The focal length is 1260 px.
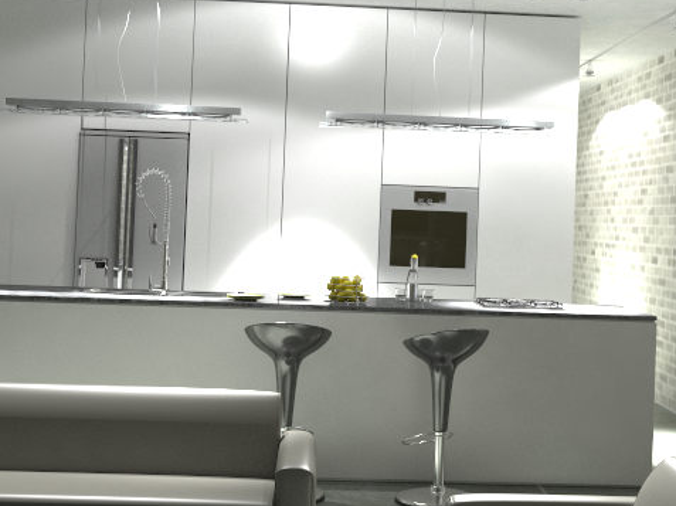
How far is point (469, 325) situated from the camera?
7090 mm

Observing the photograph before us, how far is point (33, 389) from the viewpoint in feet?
17.8

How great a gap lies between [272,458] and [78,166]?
4.16 metres

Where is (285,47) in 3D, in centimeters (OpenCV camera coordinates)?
(-37, -147, 892)

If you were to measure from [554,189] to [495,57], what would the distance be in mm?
1042

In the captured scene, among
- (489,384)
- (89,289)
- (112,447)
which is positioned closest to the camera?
(112,447)

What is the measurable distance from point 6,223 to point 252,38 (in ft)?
7.08

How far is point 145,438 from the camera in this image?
5342 millimetres

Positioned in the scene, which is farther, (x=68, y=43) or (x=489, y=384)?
(x=68, y=43)

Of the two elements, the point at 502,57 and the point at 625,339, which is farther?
the point at 502,57

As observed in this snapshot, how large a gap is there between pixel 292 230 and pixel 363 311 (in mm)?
1994

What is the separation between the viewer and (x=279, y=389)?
6.62 m

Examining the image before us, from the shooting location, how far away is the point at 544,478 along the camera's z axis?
7.12 m

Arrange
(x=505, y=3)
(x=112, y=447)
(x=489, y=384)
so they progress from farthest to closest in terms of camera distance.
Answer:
(x=505, y=3), (x=489, y=384), (x=112, y=447)

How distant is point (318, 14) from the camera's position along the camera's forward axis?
29.3 feet

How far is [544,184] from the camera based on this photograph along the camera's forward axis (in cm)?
898

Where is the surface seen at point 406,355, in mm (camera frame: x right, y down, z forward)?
(384, 570, 7088)

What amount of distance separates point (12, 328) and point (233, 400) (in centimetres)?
212

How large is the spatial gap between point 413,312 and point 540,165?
237cm

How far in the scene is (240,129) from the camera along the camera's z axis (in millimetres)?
8930

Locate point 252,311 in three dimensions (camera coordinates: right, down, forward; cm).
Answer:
(-47, 32, 707)

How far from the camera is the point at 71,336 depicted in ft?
23.1

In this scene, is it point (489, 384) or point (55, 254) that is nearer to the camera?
point (489, 384)
